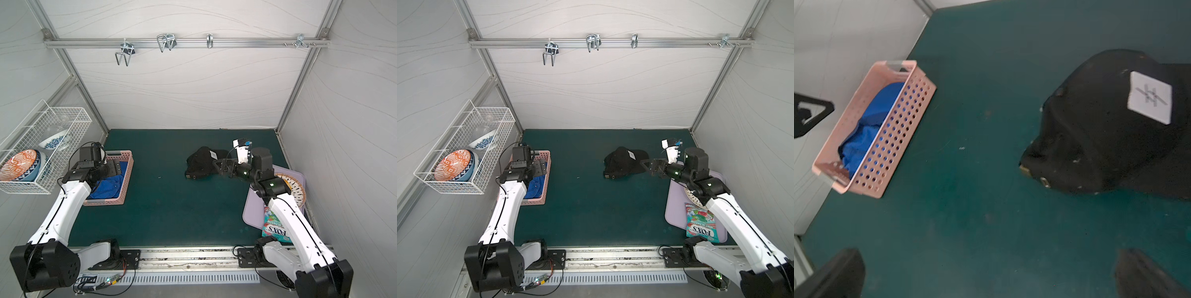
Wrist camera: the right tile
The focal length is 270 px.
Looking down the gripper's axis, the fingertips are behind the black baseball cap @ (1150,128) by 7.5 inches.
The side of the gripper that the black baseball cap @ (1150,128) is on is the right.
